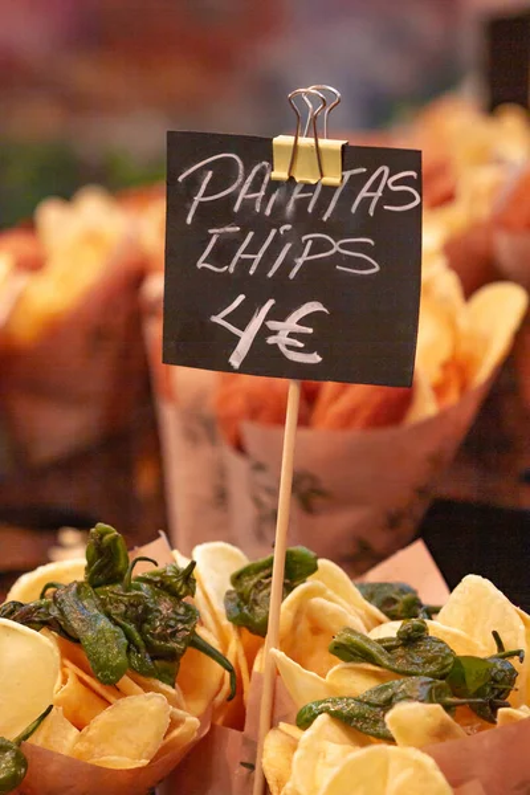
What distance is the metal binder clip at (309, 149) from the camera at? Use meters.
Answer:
0.590
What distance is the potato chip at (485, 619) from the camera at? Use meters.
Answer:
0.619
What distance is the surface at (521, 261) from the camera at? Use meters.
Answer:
1.048
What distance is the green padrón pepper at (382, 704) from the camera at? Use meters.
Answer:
0.574
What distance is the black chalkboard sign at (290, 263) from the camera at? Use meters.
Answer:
0.603
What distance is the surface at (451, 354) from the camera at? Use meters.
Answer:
0.934
